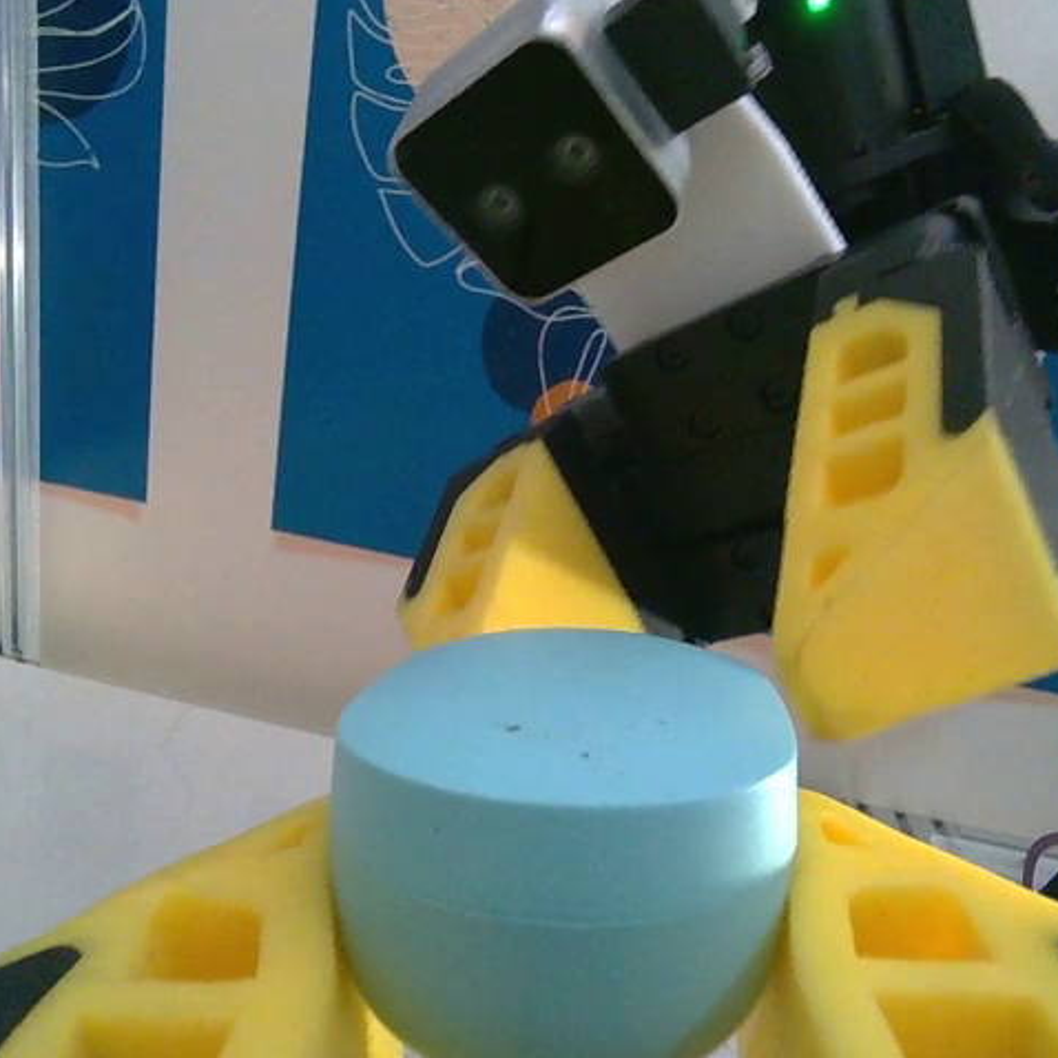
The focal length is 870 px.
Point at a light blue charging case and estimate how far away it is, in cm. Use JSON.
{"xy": [565, 804], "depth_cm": 6.1}
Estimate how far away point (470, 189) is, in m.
0.152
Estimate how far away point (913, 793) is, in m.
0.685
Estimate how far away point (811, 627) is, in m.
0.098
